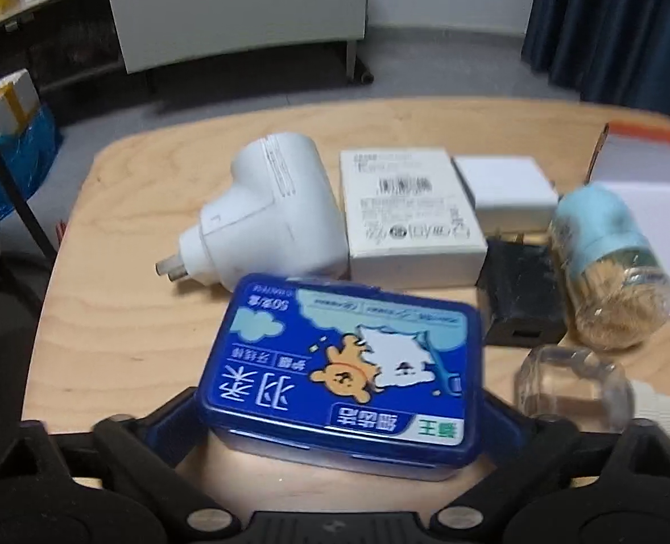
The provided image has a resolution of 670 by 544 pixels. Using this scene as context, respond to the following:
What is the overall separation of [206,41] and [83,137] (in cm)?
45.7

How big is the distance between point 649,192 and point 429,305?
234mm

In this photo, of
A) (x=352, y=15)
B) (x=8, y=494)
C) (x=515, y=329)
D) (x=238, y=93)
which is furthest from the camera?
(x=238, y=93)

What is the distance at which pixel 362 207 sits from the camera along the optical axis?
0.185 meters

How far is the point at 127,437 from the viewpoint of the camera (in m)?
0.082

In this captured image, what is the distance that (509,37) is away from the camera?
141.9cm

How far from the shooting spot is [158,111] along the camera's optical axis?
1.078m

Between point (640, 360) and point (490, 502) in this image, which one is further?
point (640, 360)

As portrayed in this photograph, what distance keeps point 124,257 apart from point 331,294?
134 mm

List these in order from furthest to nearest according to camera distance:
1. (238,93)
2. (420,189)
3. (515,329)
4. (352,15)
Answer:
(238,93) → (352,15) → (420,189) → (515,329)

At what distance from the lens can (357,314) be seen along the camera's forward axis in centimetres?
13.6

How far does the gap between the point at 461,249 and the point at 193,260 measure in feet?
0.353

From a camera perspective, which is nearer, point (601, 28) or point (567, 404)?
point (567, 404)

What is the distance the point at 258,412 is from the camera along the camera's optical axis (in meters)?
0.114

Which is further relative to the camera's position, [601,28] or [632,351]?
[601,28]

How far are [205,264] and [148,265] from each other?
6.6cm

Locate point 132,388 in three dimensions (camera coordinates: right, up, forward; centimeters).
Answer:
(-8.7, -4.9, 16.3)

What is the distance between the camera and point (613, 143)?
21.7 centimetres

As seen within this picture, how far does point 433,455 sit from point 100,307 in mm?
169

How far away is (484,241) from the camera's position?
17.0 cm

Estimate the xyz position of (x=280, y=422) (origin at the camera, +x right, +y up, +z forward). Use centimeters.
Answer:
(-1.5, -4.2, 11.3)

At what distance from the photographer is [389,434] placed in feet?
0.365

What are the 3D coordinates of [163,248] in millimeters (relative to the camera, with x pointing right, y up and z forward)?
(-92, 13, 216)
